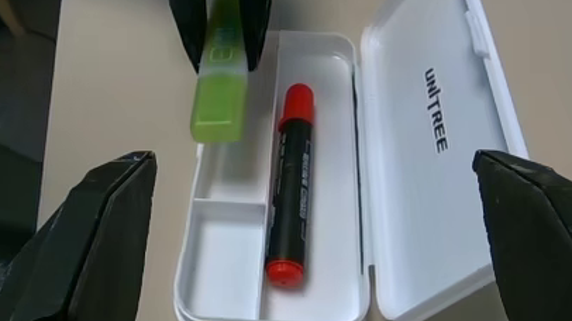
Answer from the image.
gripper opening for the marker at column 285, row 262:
0.7 inches.
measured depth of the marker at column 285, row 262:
9.7 inches.
